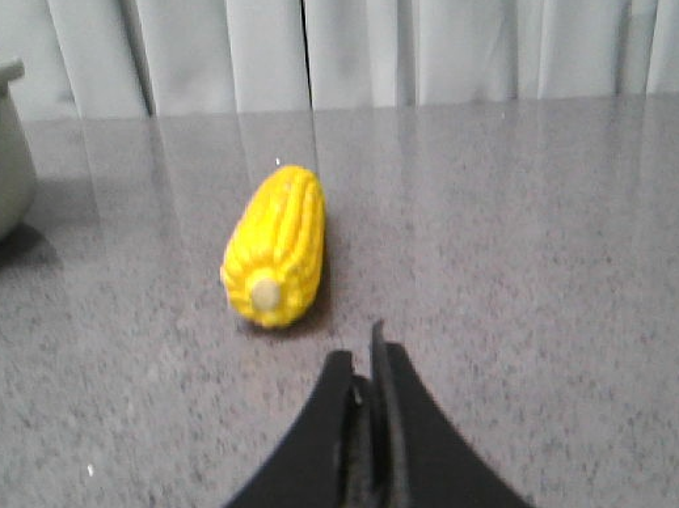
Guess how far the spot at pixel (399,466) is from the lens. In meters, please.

About 0.078 m.

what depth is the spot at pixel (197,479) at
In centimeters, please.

About 24.5 cm.

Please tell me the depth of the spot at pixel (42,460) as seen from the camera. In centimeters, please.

About 26.1 cm.

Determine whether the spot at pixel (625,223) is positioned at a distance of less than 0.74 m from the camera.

Yes.

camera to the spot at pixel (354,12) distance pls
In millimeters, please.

About 719 mm.

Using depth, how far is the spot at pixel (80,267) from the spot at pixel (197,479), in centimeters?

About 21.6 cm.

